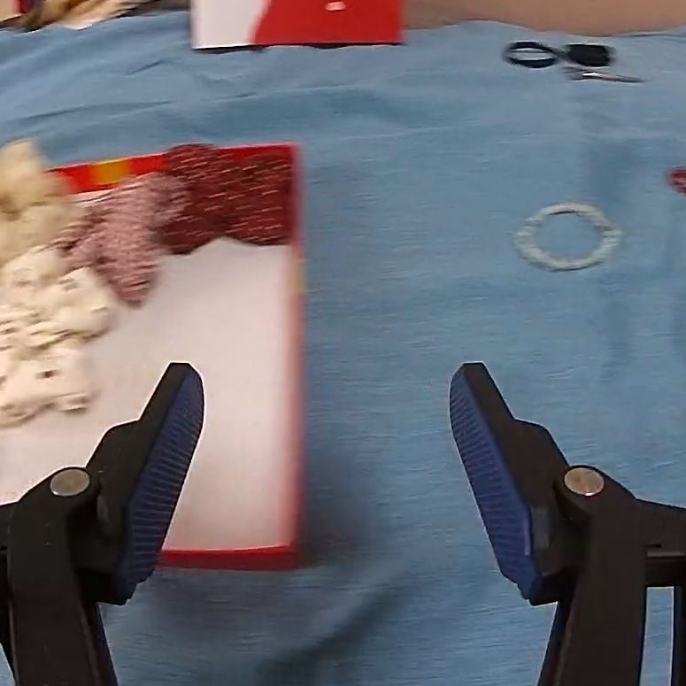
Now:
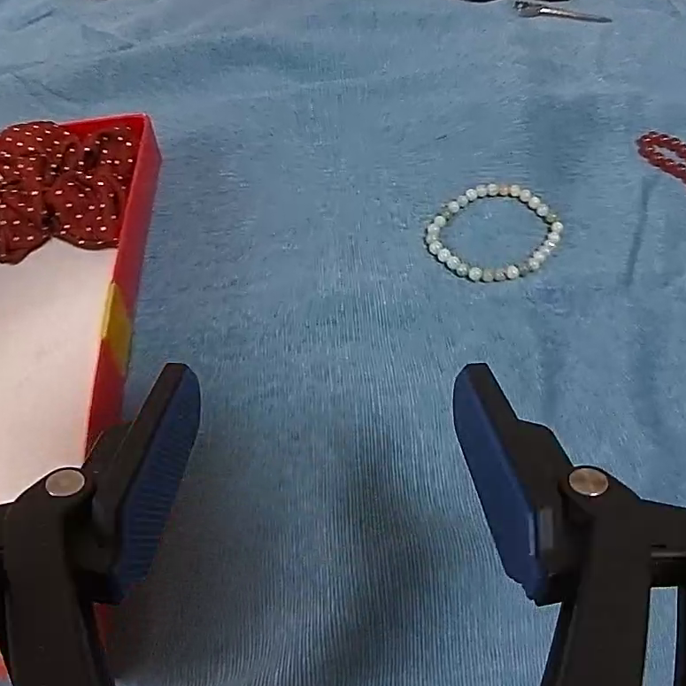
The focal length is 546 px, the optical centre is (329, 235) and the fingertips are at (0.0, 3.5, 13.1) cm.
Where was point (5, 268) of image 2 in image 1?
[178, 258]
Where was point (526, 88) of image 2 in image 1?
[581, 134]
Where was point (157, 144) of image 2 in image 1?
[303, 169]
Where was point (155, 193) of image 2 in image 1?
[304, 207]
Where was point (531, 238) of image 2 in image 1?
[593, 242]
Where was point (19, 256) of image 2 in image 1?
[191, 249]
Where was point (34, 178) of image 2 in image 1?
[214, 185]
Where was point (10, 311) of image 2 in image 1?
[188, 290]
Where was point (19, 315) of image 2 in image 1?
[197, 294]
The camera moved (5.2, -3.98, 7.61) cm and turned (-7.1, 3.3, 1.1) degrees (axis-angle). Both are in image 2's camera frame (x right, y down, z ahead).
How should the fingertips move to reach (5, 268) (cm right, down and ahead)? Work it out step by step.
Same point in image 1: (178, 258)
Lens distortion: too large to triangulate
Depth: about 24.1 cm
Right of the camera: about -16.4 cm
Down from the camera: about 1.7 cm
Offset = (right, down, depth) - fingertips = (-16.4, 1.7, 24.1) - (0.0, 3.5, 13.1) = (-16.4, -1.8, 11.0) cm
Between the fingers? no
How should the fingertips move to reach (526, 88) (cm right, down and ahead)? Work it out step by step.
Same point in image 1: (581, 134)
Lens distortion: significant, but it mostly cancels in the depth
Without the rotation = (581, 134) rotated by (7.1, -3.3, -1.1) degrees = (548, 61)
Disparity in y = 61 - 88 = -27 px
Pixels from centre = 61 - 235 = -174 px
Depth = (focal length * move down - pixels from centre * move ahead) / disparity = (546 * (-3.98) - (-174) * 7.61) / (-27) = (-2173.08 - (-1324.14)) / (-27) = -848.94 / (-27) = 31.4 cm
Right of the camera: about 12.2 cm
Down from the camera: about -9.1 cm
Offset = (right, down, depth) - fingertips = (12.2, -9.1, 31.4) - (0.0, 3.5, 13.1) = (12.2, -12.6, 18.3) cm
Between the fingers? no
